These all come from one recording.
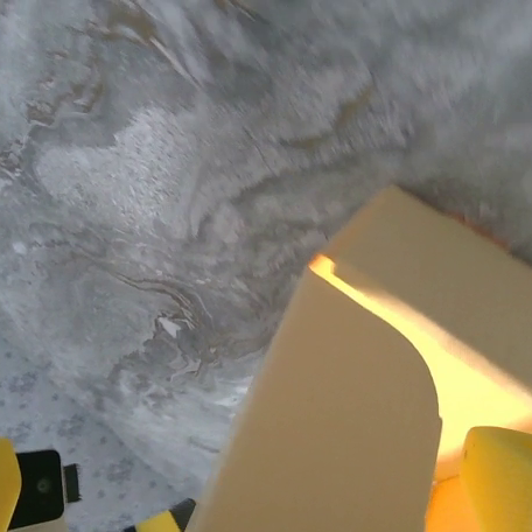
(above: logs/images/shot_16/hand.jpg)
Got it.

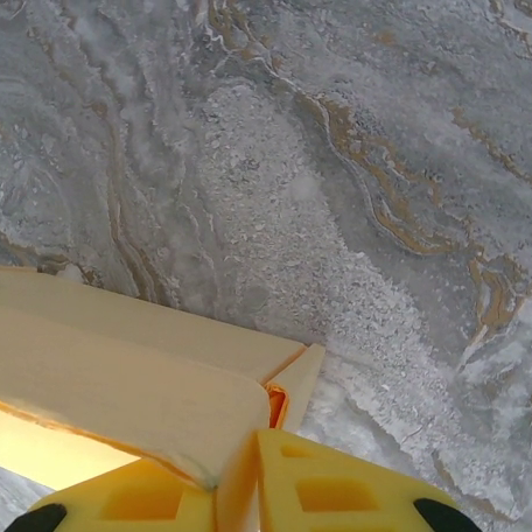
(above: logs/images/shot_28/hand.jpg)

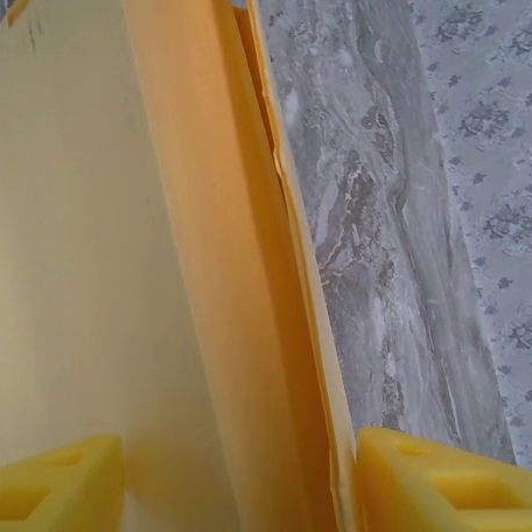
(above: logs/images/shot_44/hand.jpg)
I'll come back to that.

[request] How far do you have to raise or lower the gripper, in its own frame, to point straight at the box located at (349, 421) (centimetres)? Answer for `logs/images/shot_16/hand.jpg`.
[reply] Up by 0.6 cm
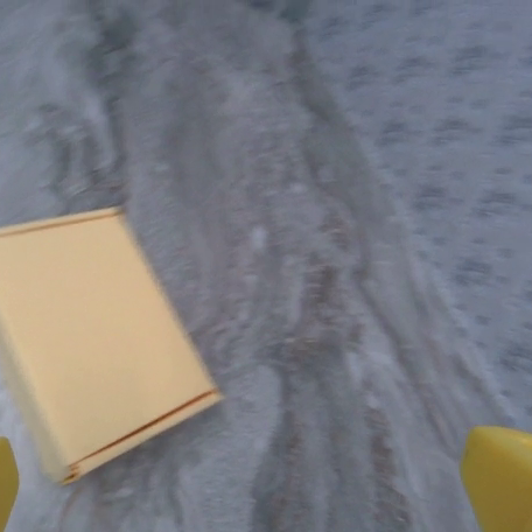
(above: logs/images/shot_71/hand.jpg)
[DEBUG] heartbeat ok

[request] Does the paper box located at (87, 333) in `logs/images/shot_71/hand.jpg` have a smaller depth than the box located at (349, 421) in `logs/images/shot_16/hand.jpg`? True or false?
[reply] False
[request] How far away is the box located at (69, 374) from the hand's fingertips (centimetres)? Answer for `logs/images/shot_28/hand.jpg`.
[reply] Roughly 4.1 cm
